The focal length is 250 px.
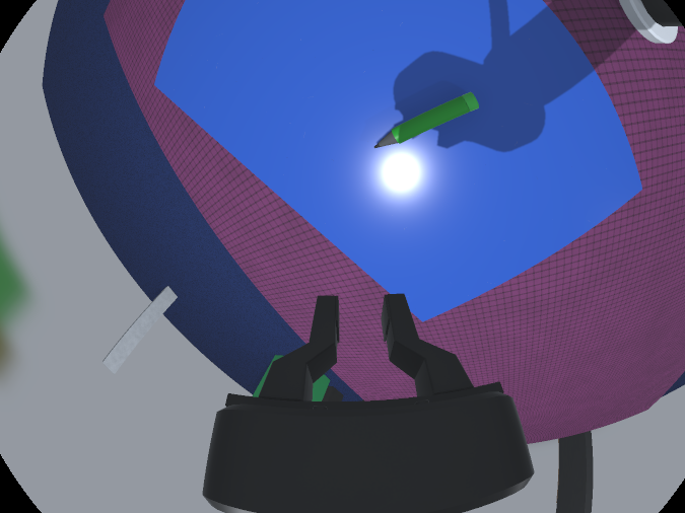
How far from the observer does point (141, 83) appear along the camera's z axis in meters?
0.259

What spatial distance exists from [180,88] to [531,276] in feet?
1.810

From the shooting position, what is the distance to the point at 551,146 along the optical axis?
0.169 meters

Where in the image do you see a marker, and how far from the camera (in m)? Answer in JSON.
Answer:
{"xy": [430, 120], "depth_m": 0.190}

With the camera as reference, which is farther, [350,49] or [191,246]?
[191,246]

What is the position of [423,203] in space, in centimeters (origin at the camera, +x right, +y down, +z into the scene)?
(8.8, -5.8, 25.9)

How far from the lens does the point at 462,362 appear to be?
16.21 inches

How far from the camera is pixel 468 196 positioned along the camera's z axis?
0.236 metres

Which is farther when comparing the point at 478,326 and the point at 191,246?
the point at 191,246

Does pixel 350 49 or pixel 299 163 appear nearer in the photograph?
pixel 350 49

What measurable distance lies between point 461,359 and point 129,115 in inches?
91.40

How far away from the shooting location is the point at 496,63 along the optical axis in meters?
0.146

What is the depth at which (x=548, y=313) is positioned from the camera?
0.283 meters

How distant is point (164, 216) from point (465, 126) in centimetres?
218.1

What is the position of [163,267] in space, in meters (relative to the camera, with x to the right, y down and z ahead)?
(-1.944, 0.121, 2.256)

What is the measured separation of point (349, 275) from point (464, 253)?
163mm

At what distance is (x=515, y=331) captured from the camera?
0.324 metres

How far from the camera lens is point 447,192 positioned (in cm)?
24.2
